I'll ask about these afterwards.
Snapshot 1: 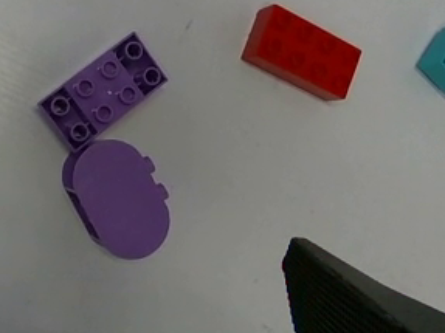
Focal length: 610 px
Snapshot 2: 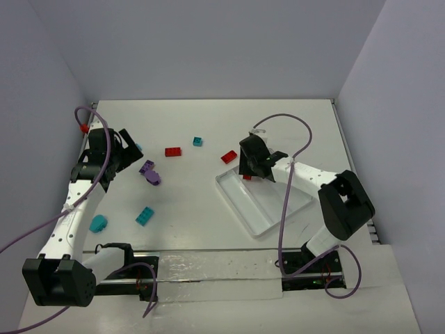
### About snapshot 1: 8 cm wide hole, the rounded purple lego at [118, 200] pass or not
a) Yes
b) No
a) Yes

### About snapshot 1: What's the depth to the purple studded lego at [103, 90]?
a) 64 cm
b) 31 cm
b) 31 cm

